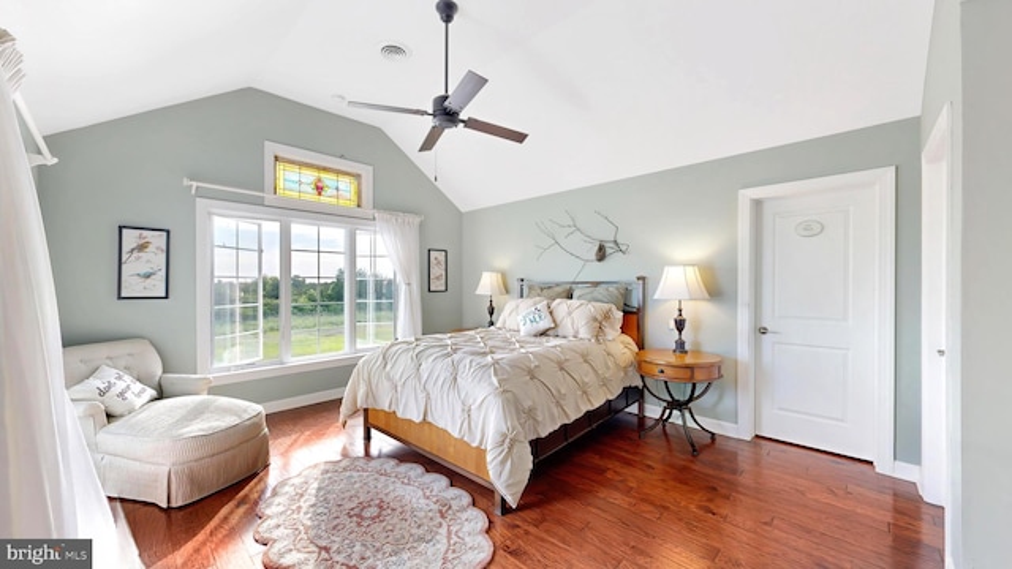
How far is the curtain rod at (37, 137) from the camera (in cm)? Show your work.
Endpoints: (13, 94), (53, 164)
True size ≈ 41.6 cm
Size in pixels = √((53 - 13)² + (164 - 94)²) = 81 px
Focal length ≈ 380 px
Distance from the camera = focal length × true size / size in pixels = 380 × 41.6 / 81 = 195.2 cm
